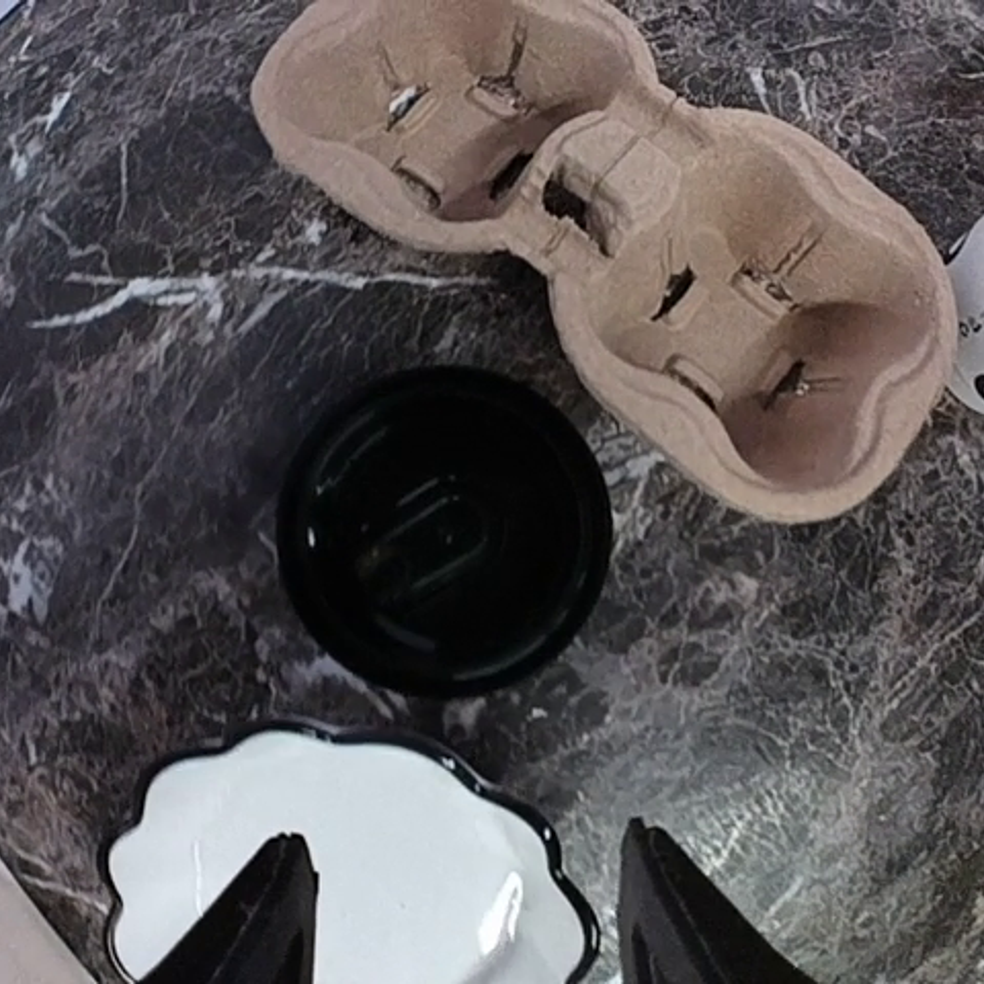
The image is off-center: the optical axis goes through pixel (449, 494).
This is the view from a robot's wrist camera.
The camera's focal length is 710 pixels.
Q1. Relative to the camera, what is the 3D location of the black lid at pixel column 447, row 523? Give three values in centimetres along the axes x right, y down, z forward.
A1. [-0.1, 0.8, 20.2]

